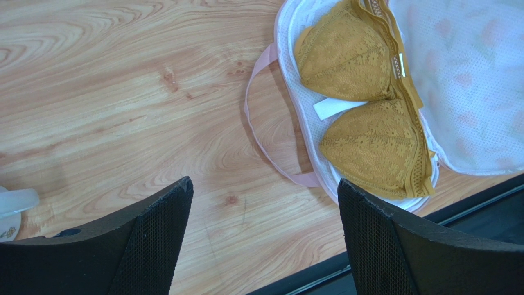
Input: teleop check: sideways distance from claw to the pink loop strap seen at (258, 141)?
Output: Left 9 millimetres.
Input: How far ahead along the tool axis is the pink loop strap seen at (258, 141) from the TCP?
Output: Approximately 148 millimetres.
